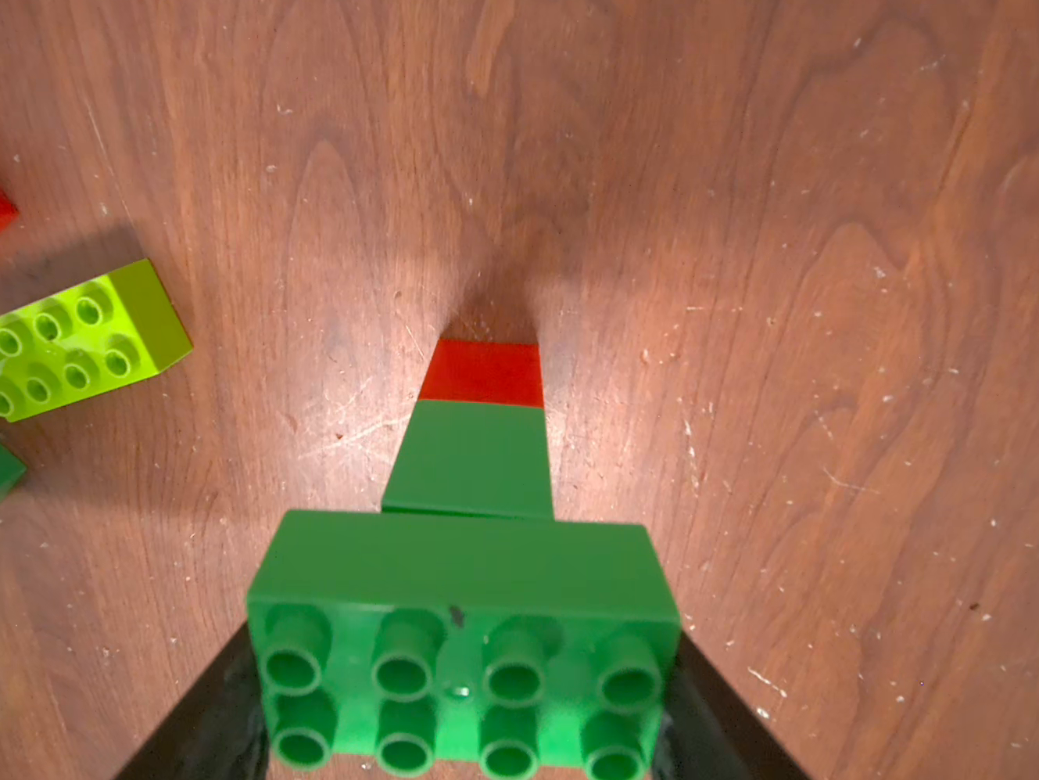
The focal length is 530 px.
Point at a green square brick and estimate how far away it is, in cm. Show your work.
Pixel: (473, 457)
Edges: (397, 455), (549, 462)
Size in the image = √((549 − 397)² + (462 − 455)²) = 152 px
Actual size ≈ 3.3 cm
Distance from the camera = focal length × actual size ÷ size in the image = 530 × 3.3 ÷ 152 = 11.5 cm
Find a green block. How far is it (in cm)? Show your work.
Pixel: (467, 639)
Edges: (253, 637), (672, 659)
Size in the image = √((672 − 253)² + (659 − 637)²) = 420 px
Actual size ≈ 6.3 cm
Distance from the camera = focal length × actual size ÷ size in the image = 530 × 6.3 ÷ 420 = 8.0 cm
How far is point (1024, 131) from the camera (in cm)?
13.2
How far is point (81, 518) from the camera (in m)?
0.211
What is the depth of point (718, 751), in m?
0.066
